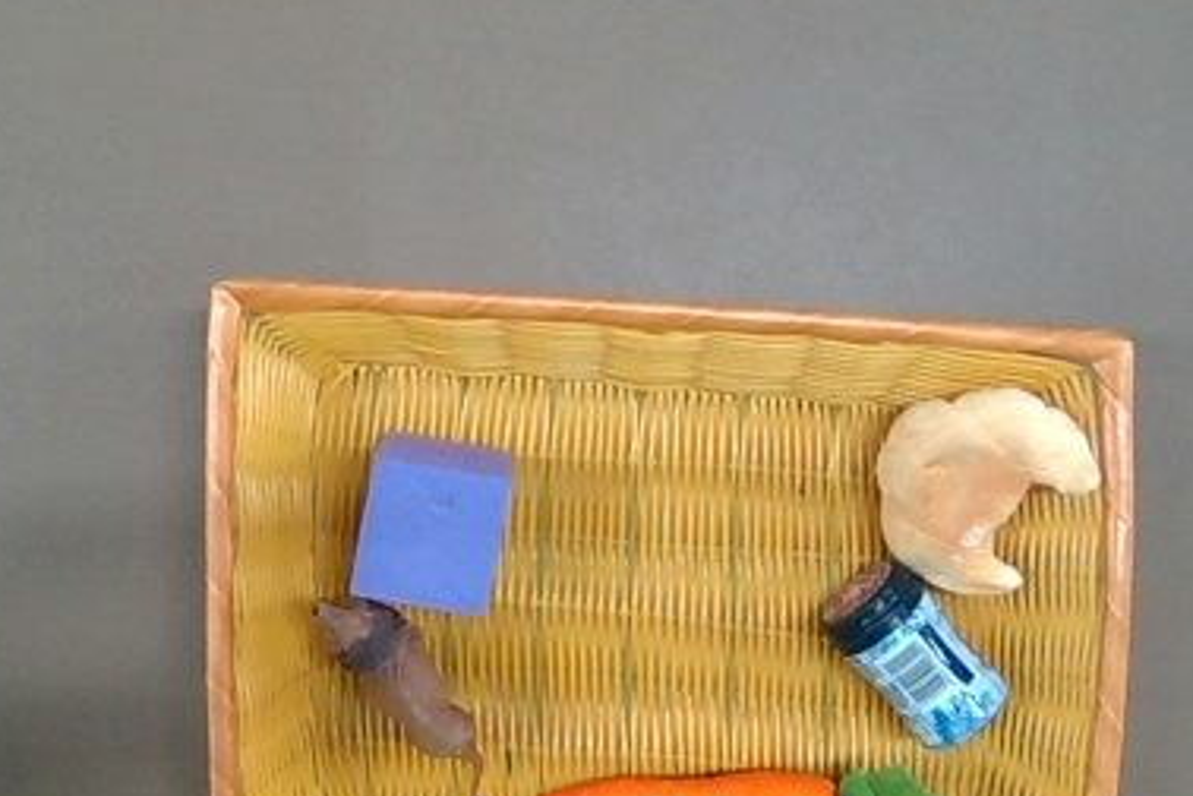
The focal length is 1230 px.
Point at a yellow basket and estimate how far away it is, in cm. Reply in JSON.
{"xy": [692, 446], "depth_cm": 57.8}
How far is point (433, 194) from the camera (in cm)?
57.7
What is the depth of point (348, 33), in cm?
57.3
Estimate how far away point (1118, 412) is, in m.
0.518
